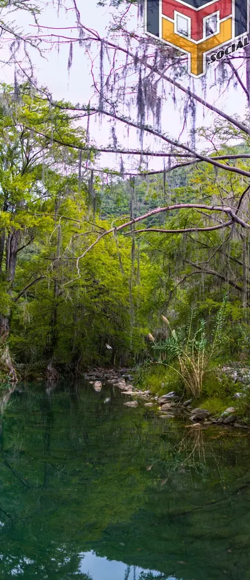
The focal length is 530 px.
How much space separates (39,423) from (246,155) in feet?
14.3

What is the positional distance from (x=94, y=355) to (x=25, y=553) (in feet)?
60.8

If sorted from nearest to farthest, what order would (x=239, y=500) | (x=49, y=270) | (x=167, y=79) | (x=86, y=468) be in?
(x=239, y=500)
(x=86, y=468)
(x=167, y=79)
(x=49, y=270)

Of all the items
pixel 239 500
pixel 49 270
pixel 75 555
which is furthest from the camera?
pixel 49 270

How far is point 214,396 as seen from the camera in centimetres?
829

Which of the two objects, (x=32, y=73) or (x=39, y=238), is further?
(x=39, y=238)

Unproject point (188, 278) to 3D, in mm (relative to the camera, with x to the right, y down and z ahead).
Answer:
(1403, -253, 11772)

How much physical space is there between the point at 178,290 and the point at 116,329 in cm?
802

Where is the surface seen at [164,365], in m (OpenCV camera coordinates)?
(0.93, 1.78, 12.39)

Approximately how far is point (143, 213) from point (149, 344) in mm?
13482

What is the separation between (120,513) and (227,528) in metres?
0.68

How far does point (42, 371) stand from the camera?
1867 cm

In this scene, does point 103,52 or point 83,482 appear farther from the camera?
point 103,52

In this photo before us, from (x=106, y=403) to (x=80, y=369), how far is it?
11.2 m

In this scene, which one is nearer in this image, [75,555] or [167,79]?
[75,555]

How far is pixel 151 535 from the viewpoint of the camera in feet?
9.56

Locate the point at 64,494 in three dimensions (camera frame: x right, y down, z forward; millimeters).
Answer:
(-414, 1402, 3587)

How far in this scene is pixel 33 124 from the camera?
8107 millimetres

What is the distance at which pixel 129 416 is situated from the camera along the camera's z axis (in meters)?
8.01

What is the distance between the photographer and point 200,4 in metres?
6.67

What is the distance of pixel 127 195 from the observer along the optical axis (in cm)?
751

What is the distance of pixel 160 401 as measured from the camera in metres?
9.94

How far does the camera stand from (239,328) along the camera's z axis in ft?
25.2
